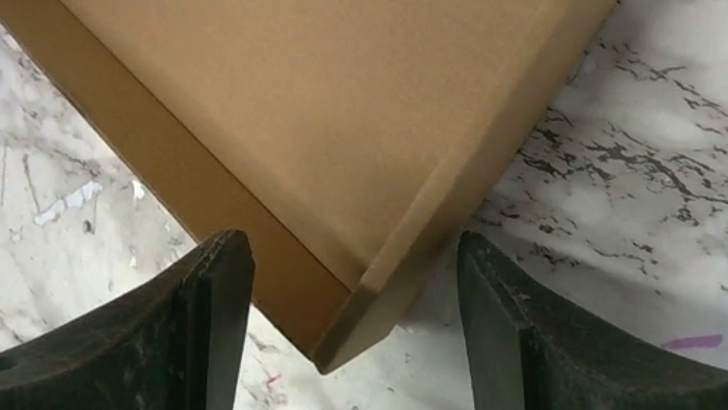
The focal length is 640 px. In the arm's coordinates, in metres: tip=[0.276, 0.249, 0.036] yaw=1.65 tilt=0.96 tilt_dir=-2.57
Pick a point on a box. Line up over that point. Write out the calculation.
Box: at (307, 2)
Going straight down, the gripper lands at: (394, 232)
Offset right in the picture: about -0.026 m
Offset up in the picture: about 0.061 m
Picture right, in the arm's axes = (cos(yaw), sin(yaw)) = (cos(1.65), sin(1.65)) = (-0.079, 0.997)
Picture up, in the arm's axes = (-sin(yaw), cos(yaw)) = (-0.997, -0.079)
Move = offset right * picture right + offset up * picture up = -0.026 * (-0.079, 0.997) + 0.061 * (-0.997, -0.079) = (-0.059, -0.031) m
New position = tip + move = (0.276, 0.249) + (-0.059, -0.031) = (0.217, 0.218) m
Distance to move = sqrt((-0.059)^2 + (-0.031)^2) = 0.067 m
Lined up to begin with (within 0.02 m)? 0.067 >= 0.02, so no
